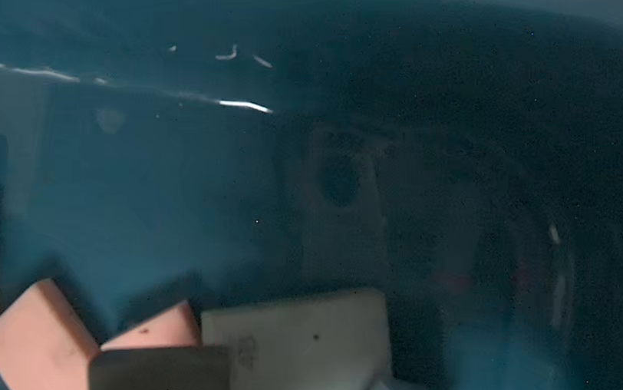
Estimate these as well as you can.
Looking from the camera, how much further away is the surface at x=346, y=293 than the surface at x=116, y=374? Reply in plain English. 1.9 inches farther.
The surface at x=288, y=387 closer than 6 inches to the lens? Yes.
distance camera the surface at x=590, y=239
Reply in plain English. Approximately 4.9 inches.
